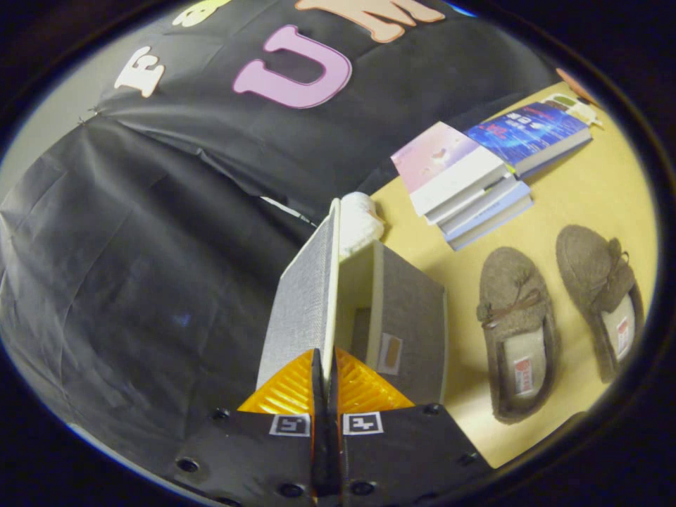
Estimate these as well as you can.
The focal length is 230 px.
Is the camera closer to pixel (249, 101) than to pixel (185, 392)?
No
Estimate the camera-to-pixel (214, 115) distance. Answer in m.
0.558m
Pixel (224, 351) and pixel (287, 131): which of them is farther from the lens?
Pixel (287, 131)
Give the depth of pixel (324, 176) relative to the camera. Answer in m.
0.762m
